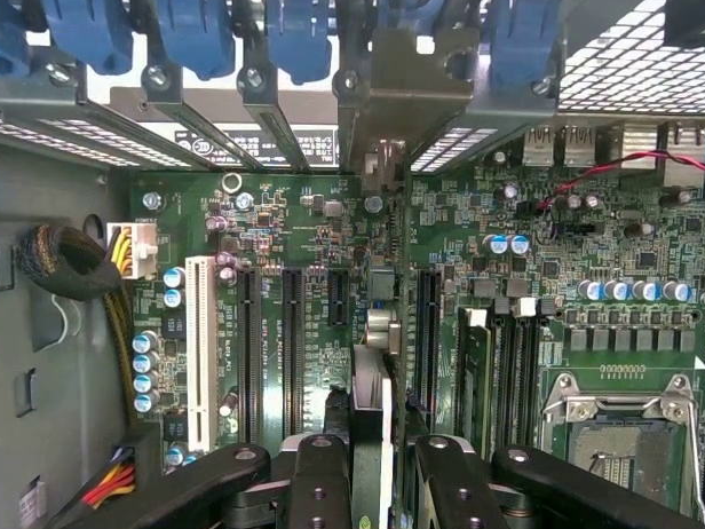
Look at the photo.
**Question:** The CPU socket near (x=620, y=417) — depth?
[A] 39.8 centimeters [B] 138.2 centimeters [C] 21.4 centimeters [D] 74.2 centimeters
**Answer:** C

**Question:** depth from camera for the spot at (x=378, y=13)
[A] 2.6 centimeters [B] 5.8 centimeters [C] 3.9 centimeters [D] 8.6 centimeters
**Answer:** D

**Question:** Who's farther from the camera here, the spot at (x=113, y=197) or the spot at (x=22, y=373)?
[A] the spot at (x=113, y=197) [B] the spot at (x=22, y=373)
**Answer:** A

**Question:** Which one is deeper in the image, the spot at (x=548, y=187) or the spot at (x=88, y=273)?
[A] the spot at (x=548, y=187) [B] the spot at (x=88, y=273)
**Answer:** A

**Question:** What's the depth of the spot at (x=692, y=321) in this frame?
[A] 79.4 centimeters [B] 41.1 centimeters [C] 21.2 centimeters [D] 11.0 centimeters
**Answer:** C

